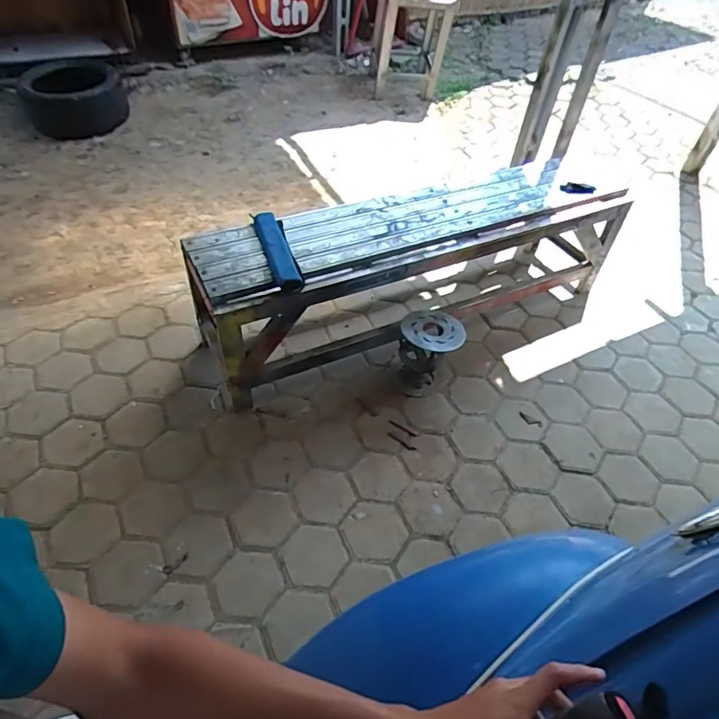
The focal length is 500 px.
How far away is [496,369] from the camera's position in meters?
2.069

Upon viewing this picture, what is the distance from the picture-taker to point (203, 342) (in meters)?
1.985

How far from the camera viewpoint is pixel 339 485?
168.9 centimetres

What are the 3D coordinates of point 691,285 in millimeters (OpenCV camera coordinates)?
(1610, -357, 2437)

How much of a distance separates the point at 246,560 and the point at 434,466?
0.693m

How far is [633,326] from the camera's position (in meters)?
2.225

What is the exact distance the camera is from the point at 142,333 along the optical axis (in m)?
2.016

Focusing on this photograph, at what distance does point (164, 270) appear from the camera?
2341 mm

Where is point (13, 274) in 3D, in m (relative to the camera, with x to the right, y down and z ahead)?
(-1.560, -0.382, 2.263)

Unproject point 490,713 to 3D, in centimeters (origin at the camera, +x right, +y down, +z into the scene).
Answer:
(10.6, 28.7, 40.7)

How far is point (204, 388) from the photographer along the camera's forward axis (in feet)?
6.091

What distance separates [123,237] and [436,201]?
5.073 feet

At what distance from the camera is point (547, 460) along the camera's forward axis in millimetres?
1780

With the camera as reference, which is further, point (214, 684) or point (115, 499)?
point (115, 499)

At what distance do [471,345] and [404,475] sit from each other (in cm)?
68.5

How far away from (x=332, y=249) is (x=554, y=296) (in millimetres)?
1127

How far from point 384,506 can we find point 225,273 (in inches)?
35.42

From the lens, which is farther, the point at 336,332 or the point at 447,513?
the point at 336,332

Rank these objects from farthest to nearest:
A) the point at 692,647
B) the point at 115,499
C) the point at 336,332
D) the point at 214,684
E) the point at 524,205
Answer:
the point at 336,332 > the point at 524,205 > the point at 115,499 > the point at 692,647 > the point at 214,684

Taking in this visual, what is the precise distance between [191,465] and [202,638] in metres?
1.347

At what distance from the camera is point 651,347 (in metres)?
2.167

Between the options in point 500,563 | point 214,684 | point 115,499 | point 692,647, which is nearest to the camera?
point 214,684

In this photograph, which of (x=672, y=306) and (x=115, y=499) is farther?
(x=672, y=306)
